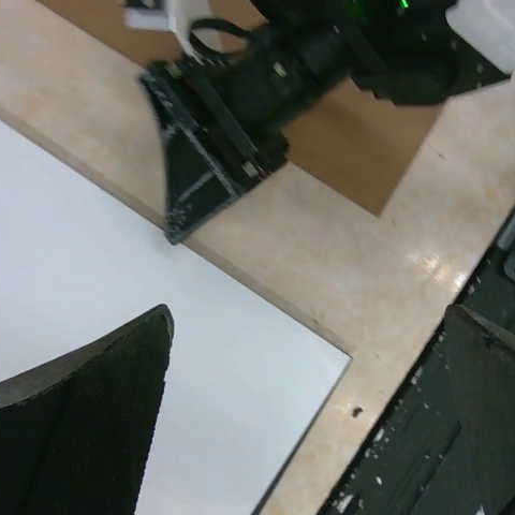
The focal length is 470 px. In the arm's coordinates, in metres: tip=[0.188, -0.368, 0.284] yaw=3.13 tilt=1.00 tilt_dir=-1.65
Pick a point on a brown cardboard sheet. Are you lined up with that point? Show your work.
Brown cardboard sheet: at (356, 138)
Spot straight below the gripper: (278, 316)
Offset right in the picture ≈ 0.070 m
Offset up in the picture ≈ 0.163 m
Picture right, in the arm's axes = (cos(yaw), sin(yaw)) = (cos(3.13), sin(3.13)) = (-1.000, 0.012)
Picture up, in the arm's axes = (-sin(yaw), cos(yaw)) = (-0.012, -1.000)
Move = offset right × picture right + offset up × picture up = 0.070 × (-1.000, 0.012) + 0.163 × (-0.012, -1.000) = (-0.072, -0.162) m
Target = tip + move = (0.188, -0.368) + (-0.072, -0.162) = (0.116, -0.530) m
Length of the move = √((-0.072)² + (-0.162)²) = 0.177 m
Lined up (within 0.02 m)? 0.177 ≥ 0.02, so no
